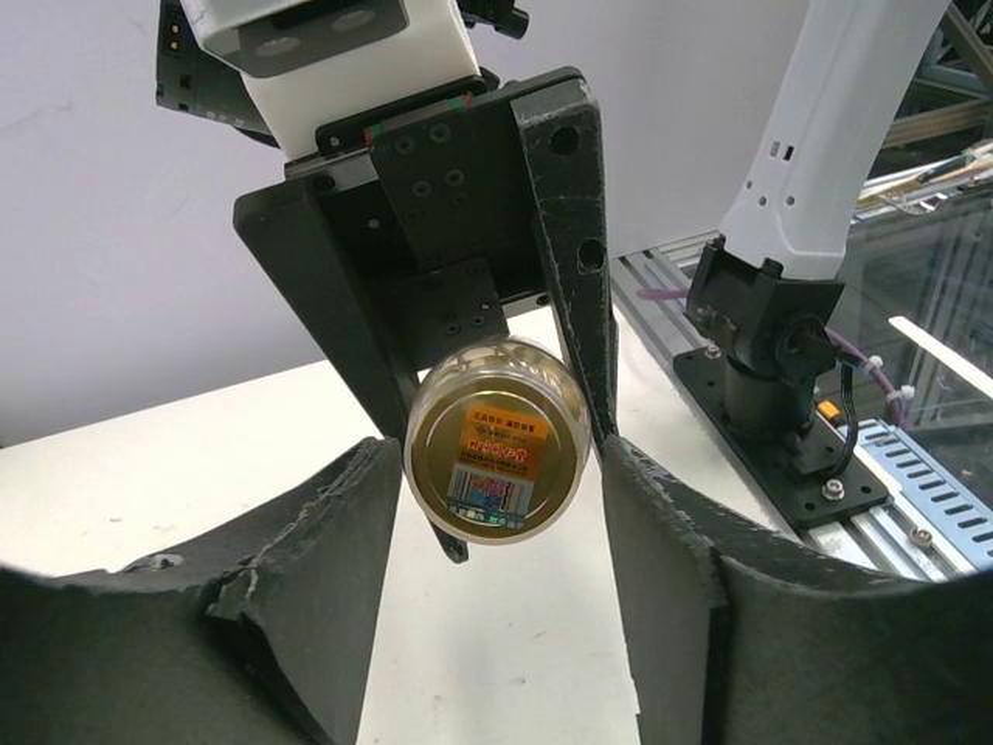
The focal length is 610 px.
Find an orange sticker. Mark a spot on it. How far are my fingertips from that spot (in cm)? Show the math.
Where the fingertips would meet: at (497, 452), depth ≈ 14.9 cm
Orange sticker: at (501, 441), depth ≈ 13.2 cm
Ahead = object depth - fingertip depth = 13.2 - 14.9 = -1.7 cm
Right of the fingertips ≈ 0.1 cm
Down from the fingertips ≈ -0.4 cm
Total distance = √(ahead² + right² + down²) = √((-1.7)² + 0.1² + (-0.4)²) = 1.7 cm
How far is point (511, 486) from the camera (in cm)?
13.4
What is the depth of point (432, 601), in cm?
40.2
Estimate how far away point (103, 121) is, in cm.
53.9
